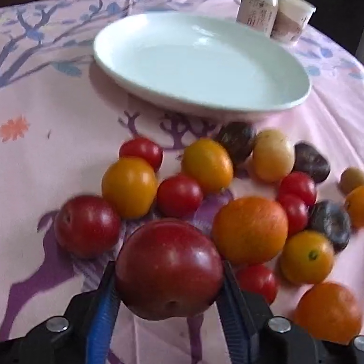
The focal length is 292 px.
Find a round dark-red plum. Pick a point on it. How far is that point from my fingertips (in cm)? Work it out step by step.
Where the fingertips would meet: pixel (166, 274), depth ≈ 13.1 cm
Round dark-red plum: pixel (169, 269), depth ≈ 9.5 cm
Forward = object depth − fingertip depth = 9.5 − 13.1 = -3.6 cm
Right of the fingertips ≈ 0.1 cm
Down from the fingertips ≈ -1.1 cm
Distance = √(forward² + right² + down²) = √((-3.6)² + 0.1² + (-1.1)²) = 3.8 cm
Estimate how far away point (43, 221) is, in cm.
18.8
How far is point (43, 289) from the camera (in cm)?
16.0
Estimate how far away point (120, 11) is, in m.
0.428
